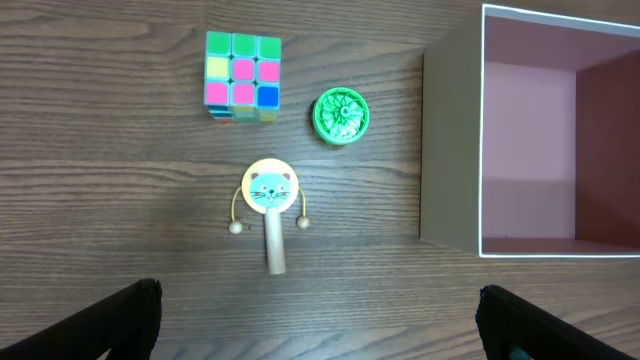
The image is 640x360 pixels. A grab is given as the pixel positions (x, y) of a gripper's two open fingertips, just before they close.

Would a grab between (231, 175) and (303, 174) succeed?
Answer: Yes

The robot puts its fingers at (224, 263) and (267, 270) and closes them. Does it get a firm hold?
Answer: No

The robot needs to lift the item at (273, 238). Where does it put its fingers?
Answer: [[218, 195], [307, 180]]

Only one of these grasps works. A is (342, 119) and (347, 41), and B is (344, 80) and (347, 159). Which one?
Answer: B

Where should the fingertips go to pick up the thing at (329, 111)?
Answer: [[311, 91], [363, 147]]

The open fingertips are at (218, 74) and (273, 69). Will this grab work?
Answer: No

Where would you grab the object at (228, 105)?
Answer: [[198, 81], [289, 87]]

